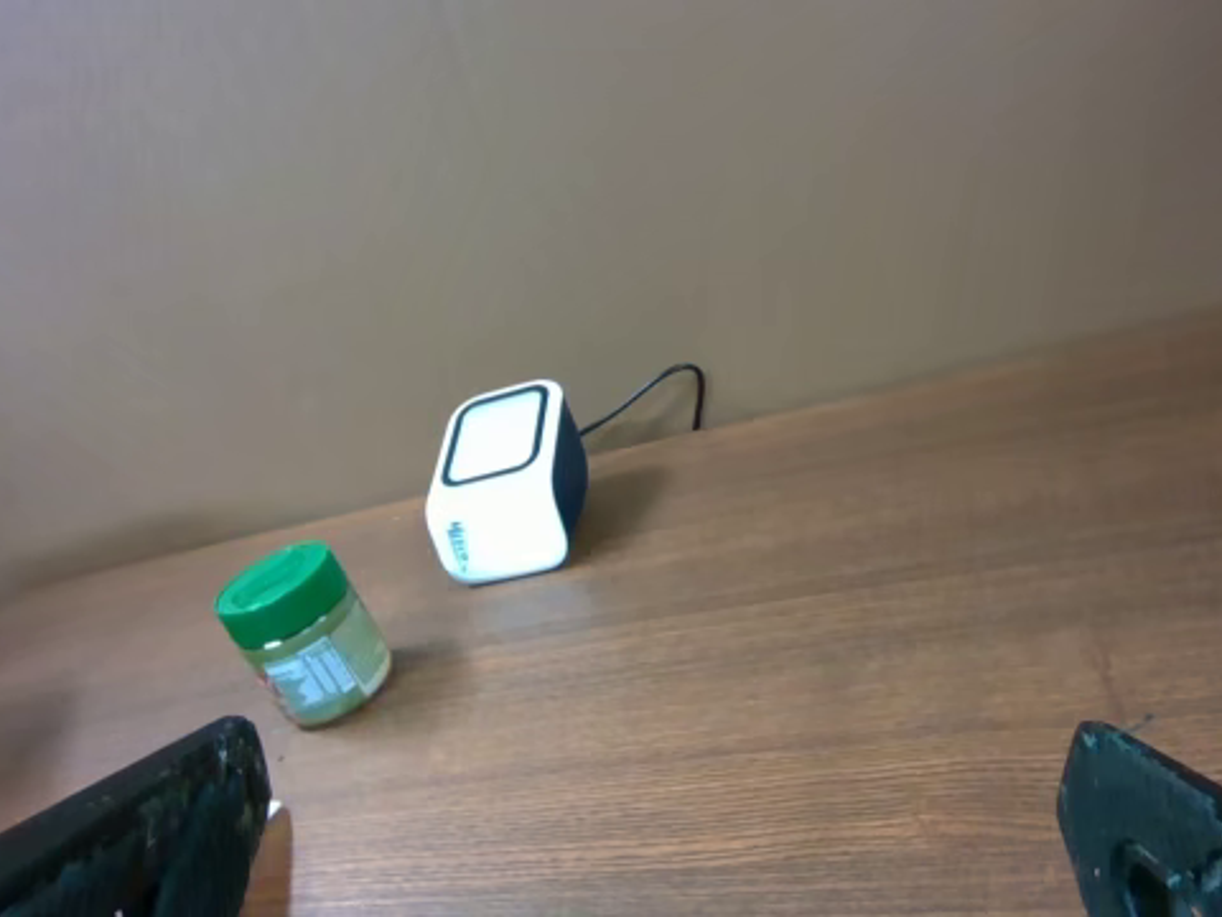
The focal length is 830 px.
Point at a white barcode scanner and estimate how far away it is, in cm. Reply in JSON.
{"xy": [510, 469], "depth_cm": 52.3}
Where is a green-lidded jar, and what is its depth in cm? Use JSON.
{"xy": [296, 620], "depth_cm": 42.8}
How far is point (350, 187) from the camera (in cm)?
60.5
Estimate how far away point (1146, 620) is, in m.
0.34
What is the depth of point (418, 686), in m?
0.46
